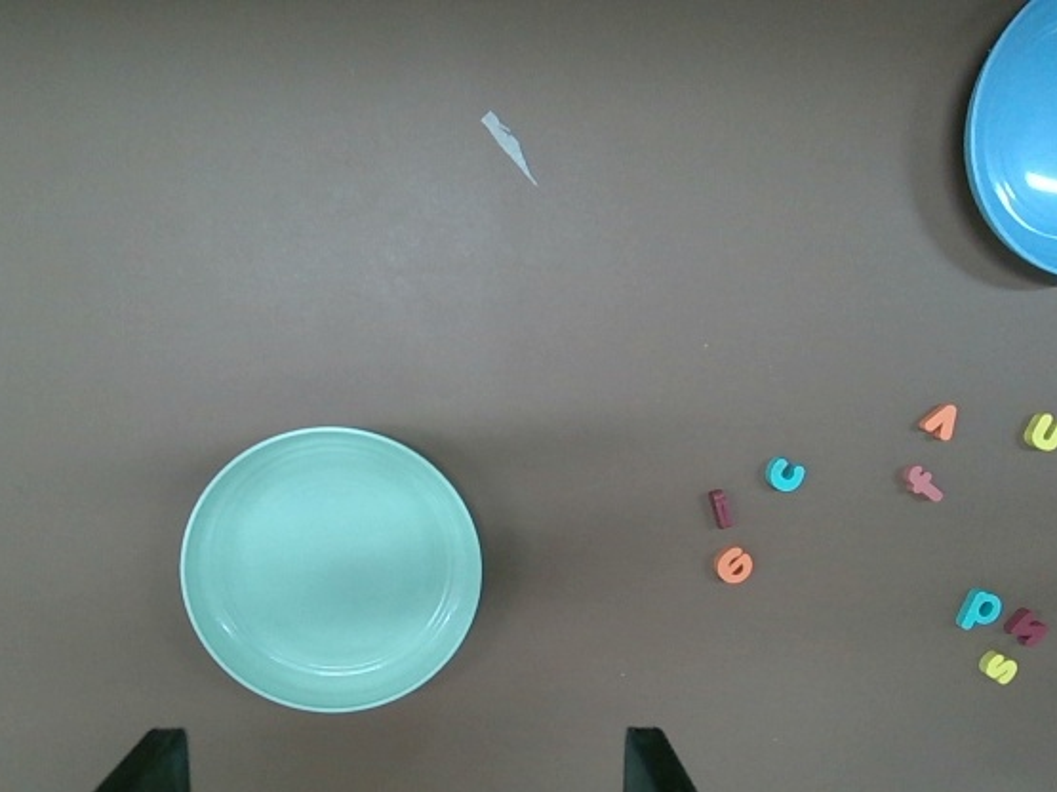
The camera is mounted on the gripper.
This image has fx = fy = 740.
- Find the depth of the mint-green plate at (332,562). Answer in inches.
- 19.9 in.
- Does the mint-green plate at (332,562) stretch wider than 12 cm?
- Yes.
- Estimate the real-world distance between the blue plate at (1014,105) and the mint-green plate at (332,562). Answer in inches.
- 21.5 in.
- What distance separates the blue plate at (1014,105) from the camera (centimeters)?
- 48.3 cm.
